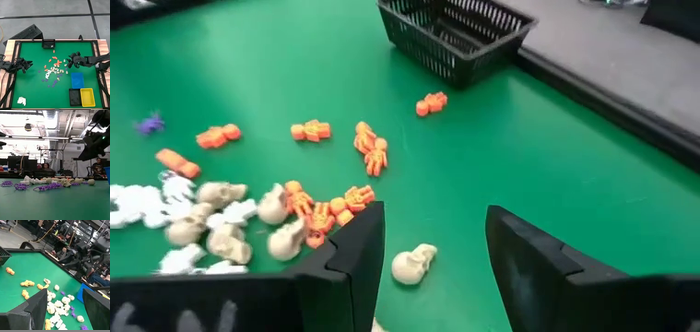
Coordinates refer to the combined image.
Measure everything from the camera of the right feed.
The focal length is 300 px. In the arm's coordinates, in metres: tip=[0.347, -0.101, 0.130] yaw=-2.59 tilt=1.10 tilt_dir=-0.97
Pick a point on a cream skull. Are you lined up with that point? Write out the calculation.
Cream skull: pixel (412, 263)
Where the gripper would land, going straight down: (434, 307)
Error right in the picture ≈ -0.013 m
Error up in the picture ≈ 0.025 m
Picture right, in the arm's axes = (cos(yaw), sin(yaw)) = (cos(-2.59), sin(-2.59)) = (-0.852, -0.524)
Picture up, in the arm's axes = (-sin(yaw), cos(yaw)) = (0.524, -0.852)
Move = error right * picture right + error up * picture up = -0.013 * (-0.852, -0.524) + 0.025 * (0.524, -0.852) = (0.024, -0.014) m
Goal = tip + move = (0.347, -0.101) + (0.024, -0.014) = (0.371, -0.115) m
Distance to move = sqrt(0.024^2 + (-0.014)^2) = 0.028 m
Lined up (within 0.02 m)? 0.028 >= 0.02, so no
